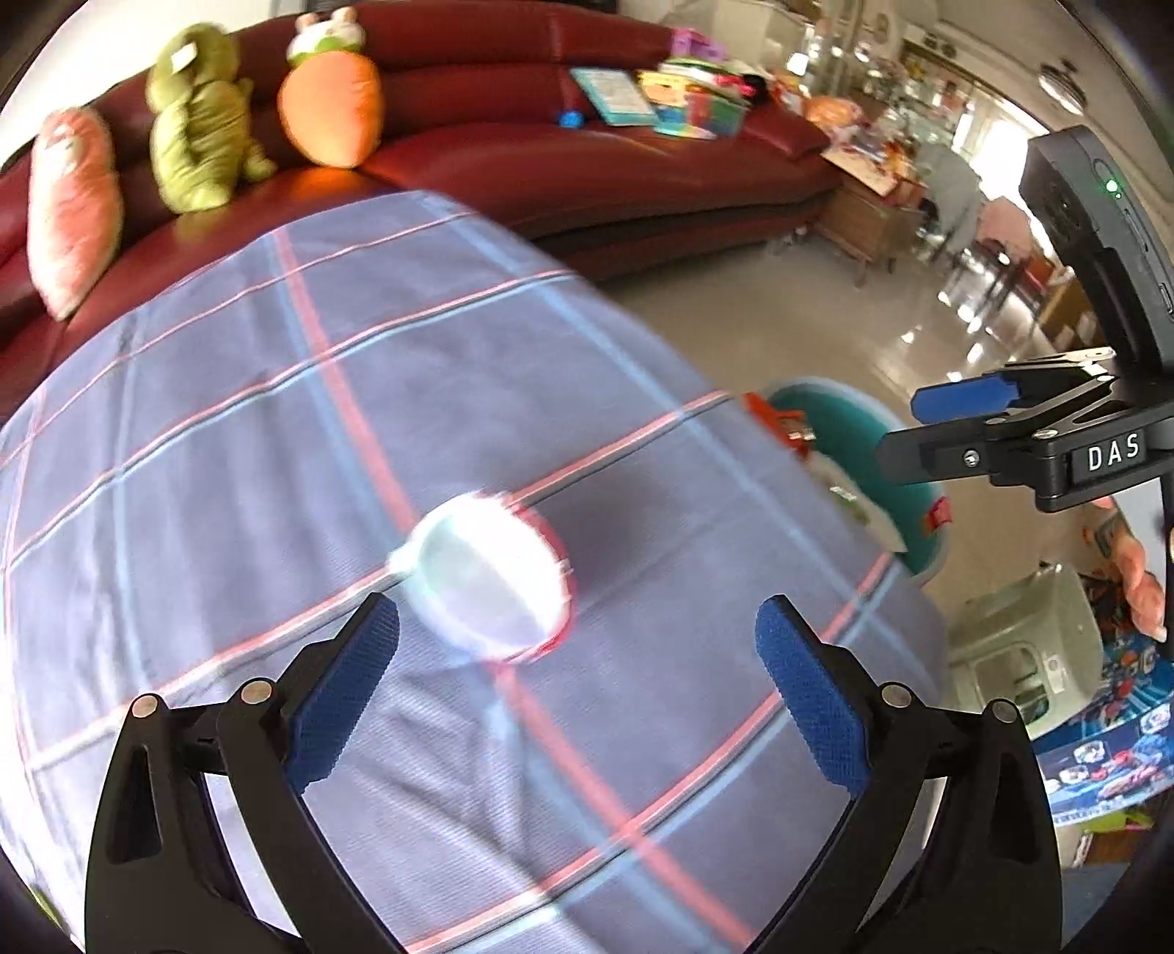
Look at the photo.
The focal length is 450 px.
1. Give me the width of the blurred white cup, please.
7.2 centimetres
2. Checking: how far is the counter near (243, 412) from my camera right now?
22.0 centimetres
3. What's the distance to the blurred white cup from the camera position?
17.8 centimetres
